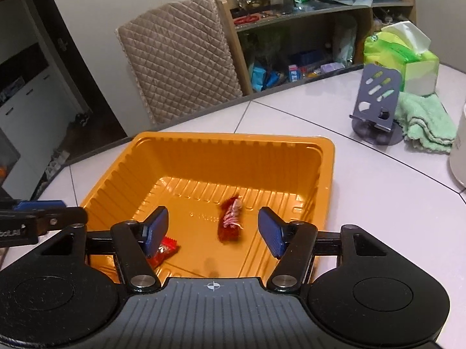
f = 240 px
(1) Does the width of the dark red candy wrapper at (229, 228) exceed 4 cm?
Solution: No.
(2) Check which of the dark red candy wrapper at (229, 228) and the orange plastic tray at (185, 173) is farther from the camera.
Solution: The orange plastic tray is the more distant one.
